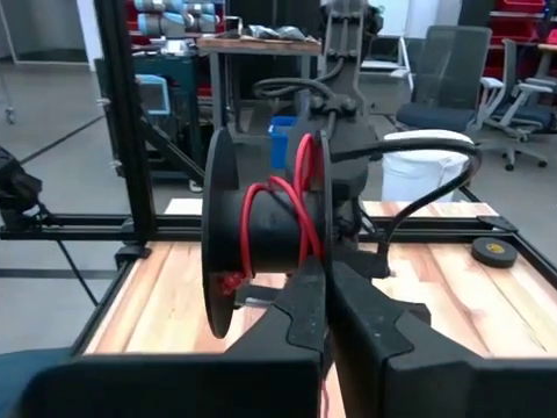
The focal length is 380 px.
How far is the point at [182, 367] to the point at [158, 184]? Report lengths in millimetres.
I'd say 2909 millimetres.
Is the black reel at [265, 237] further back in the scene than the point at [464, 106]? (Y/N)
N
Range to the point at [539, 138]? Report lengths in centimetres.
396.4 centimetres from the camera.
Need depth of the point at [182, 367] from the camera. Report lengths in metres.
Its depth is about 0.035 metres.
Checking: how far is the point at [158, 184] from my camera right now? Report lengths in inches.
The camera is 110.3 inches from the point at [158, 184].
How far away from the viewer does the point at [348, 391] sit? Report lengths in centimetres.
Around 7.9 centimetres.
